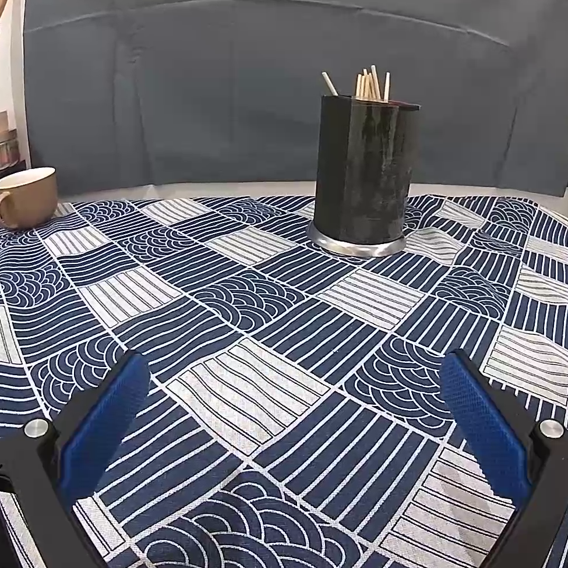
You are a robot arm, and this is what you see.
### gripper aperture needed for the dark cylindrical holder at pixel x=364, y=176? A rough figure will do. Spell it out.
ten centimetres

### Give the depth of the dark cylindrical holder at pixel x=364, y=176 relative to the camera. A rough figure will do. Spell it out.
thirty-five centimetres

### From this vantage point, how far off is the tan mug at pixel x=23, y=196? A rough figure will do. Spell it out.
thirty-seven centimetres

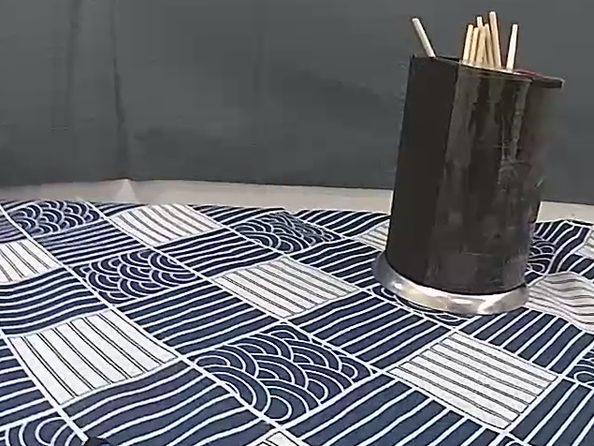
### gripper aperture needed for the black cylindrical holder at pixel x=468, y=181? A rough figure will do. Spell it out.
ten centimetres

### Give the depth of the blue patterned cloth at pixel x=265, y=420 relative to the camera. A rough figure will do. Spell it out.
twenty-six centimetres

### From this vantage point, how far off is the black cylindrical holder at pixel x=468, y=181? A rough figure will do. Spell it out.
thirty-six centimetres

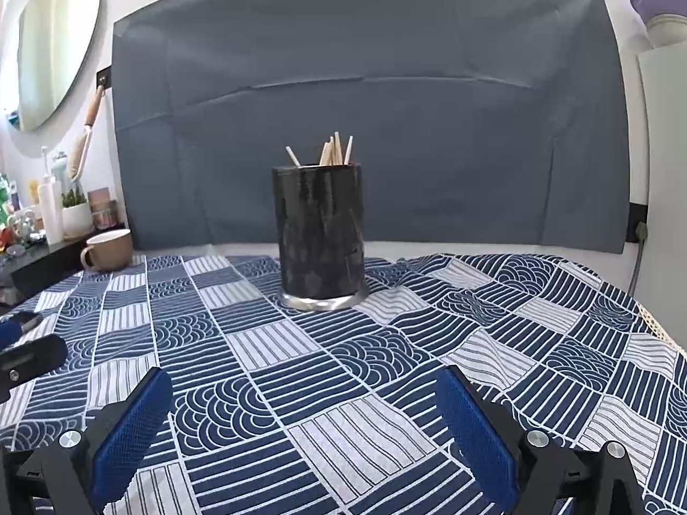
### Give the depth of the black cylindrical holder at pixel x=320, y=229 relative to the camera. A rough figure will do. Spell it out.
thirty-six centimetres

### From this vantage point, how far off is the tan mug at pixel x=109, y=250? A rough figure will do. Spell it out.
fifty-seven centimetres

